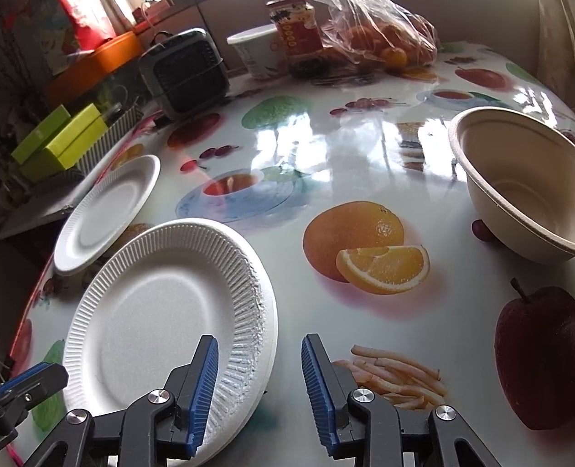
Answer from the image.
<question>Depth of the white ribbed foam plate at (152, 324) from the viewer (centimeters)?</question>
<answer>It's 17 cm away.</answer>
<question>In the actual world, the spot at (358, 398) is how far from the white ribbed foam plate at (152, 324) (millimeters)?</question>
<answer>Approximately 149 mm.</answer>
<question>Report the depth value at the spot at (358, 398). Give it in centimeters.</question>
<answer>7 cm.</answer>
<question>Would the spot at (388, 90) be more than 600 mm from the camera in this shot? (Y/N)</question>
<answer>N</answer>
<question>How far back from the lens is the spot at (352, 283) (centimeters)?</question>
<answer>The spot at (352, 283) sits about 15 cm away.</answer>
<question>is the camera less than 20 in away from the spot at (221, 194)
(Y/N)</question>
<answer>Y</answer>
